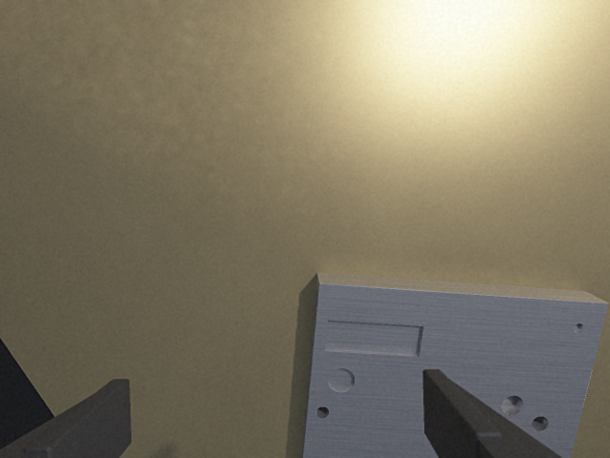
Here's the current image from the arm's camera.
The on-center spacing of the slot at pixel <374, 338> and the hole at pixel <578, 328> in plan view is 15 cm.
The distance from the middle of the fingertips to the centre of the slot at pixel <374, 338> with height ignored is 9 cm.
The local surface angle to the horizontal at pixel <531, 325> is 0 deg.
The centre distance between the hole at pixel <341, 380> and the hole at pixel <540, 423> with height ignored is 16 cm.
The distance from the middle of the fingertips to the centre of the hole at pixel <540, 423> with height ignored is 23 cm.
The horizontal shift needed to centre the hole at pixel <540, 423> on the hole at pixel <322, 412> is 17 cm.
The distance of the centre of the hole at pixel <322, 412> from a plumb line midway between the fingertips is 12 cm.
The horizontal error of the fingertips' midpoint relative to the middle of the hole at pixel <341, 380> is 10 cm.
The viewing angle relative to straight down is 12 deg.
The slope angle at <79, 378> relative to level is 0 deg.
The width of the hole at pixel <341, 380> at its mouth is 2 cm.
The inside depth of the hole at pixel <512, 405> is 1 cm.
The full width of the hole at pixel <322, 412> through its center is 1 cm.
